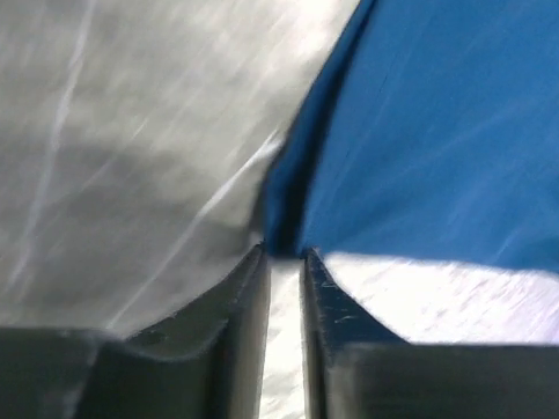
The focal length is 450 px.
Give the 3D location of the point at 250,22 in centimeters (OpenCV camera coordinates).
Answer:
(-0.7, -4.8, 11.6)

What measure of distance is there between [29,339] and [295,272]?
0.145m

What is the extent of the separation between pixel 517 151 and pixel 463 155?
0.214ft

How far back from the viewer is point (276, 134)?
0.139 m

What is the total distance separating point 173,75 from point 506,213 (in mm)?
253

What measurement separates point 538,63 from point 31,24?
23.3 cm

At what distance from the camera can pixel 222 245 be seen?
145mm

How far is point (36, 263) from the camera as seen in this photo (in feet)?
0.359

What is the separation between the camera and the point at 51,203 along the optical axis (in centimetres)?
10.5

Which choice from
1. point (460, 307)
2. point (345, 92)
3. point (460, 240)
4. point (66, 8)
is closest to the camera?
point (66, 8)

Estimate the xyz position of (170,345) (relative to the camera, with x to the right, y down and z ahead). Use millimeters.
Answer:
(-17, 21, 71)

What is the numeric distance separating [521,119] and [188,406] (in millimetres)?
249

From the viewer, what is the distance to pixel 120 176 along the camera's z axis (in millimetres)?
113

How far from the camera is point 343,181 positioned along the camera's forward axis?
0.166 meters

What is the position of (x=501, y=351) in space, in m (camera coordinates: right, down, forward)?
(0.016, 0.010, 0.032)

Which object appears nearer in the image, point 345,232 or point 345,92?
point 345,92

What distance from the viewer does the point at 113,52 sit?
0.324 ft

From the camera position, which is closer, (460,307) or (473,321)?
(460,307)

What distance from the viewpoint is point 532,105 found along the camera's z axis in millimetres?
244

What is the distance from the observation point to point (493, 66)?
0.655 feet

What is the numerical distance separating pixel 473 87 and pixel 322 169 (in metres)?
0.094

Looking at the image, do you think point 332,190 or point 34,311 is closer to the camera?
point 34,311

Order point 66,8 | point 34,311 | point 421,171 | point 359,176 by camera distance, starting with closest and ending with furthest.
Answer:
1. point 66,8
2. point 34,311
3. point 359,176
4. point 421,171
